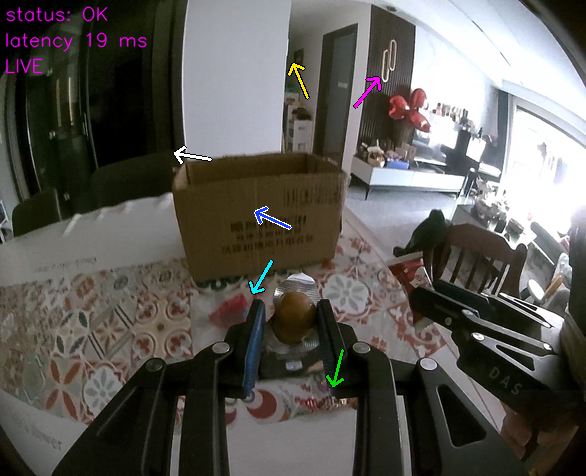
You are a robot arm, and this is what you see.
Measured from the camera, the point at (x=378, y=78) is 176.2 cm away.
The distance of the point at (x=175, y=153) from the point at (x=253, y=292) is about 52.1 cm.
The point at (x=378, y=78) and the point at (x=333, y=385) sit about 268.9 cm from each other.
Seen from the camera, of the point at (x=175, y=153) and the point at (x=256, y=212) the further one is the point at (x=175, y=153).
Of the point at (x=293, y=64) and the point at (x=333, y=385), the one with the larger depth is the point at (x=293, y=64).
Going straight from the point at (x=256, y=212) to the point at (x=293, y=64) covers 447.2 cm.
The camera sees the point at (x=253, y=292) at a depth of 32.2 cm.
